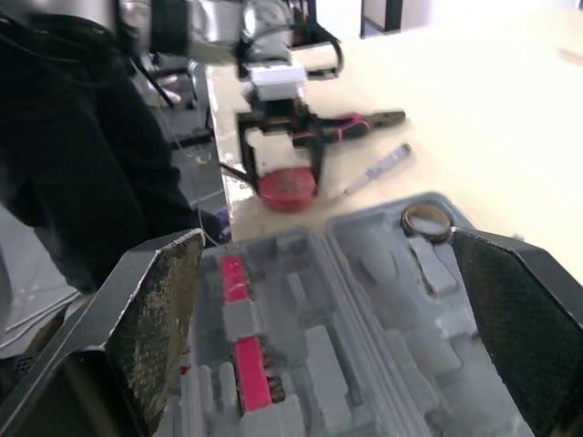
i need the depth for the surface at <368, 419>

0.210 m.

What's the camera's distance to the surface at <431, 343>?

0.241 m.

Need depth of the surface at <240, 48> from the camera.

0.343 m.

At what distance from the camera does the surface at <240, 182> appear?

0.410 m.

